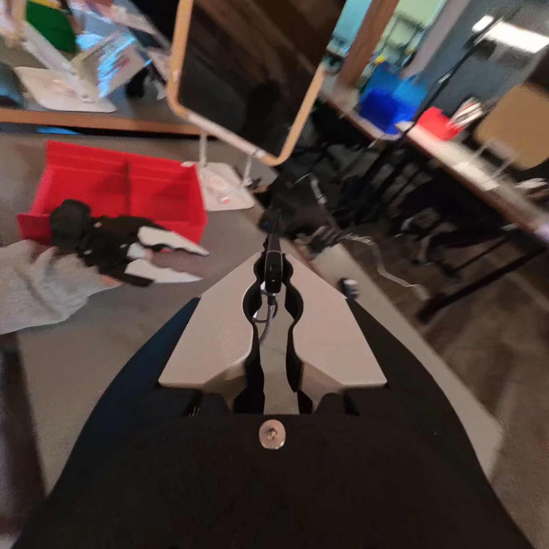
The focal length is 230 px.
Q: distance from camera to the grey counter at 89,341, in centimeters?
A: The grey counter at 89,341 sits about 37.2 centimeters away.
Q: nearer the camera? the surface at 489,468 or the hub at 272,268
A: The nearer one is the hub at 272,268.
Q: How much distance separates the camera from the surface at 118,191, in centimeters?
A: It's about 55.9 centimeters away.
Q: Distance from camera: which is greater, the red bin at 119,184 or the surface at 371,190?
A: The surface at 371,190, it's more distant.
Q: What distance separates the surface at 538,177 from the camera, in centimeters?
A: Around 148.2 centimeters.
Q: What distance is there between the red bin at 119,184 and the grey counter at 89,341, in centimeters?
A: Around 37.5 centimeters.
Q: The surface at 105,1 is how far from the camera, in centimeters?
A: I'd say 122.3 centimeters.
Q: Looking at this photo, what's the depth of the surface at 6,172, in centimeters?
A: I'd estimate 49.5 centimeters.
